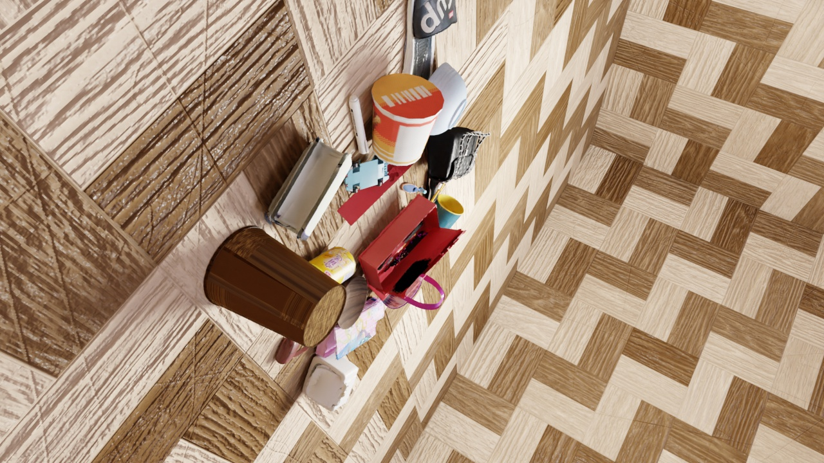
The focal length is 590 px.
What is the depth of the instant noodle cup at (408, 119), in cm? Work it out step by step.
Opposite edges: (407, 73), (407, 166)
True size ≈ 16.5 cm
Size in pixels = 166 - 73 = 93 px
Distance = focal length * true size / size in pixels = 590 * 16.5 / 93 = 104.7 cm
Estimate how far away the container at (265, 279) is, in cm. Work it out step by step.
Opposite edges: (213, 255), (340, 314)
True size ≈ 20.5 cm
Size in pixels = sqrt((340 - 213)^2 + (314 - 255)^2) = 140 px
Distance = focal length * true size / size in pixels = 590 * 20.5 / 140 = 86.4 cm
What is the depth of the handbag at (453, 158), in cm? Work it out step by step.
Opposite edges: (429, 136), (488, 136)
True size ≈ 13.6 cm
Size in pixels = 488 - 429 = 59 px
Distance = focal length * true size / size in pixels = 590 * 13.6 / 59 = 136.0 cm
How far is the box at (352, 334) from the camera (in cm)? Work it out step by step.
Opposite edges: (320, 356), (383, 302)
True size ≈ 19.2 cm
Size in pixels = sqrt((383 - 320)^2 + (356 - 302)^2) = 83 px
Distance = focal length * true size / size in pixels = 590 * 19.2 / 83 = 136.5 cm
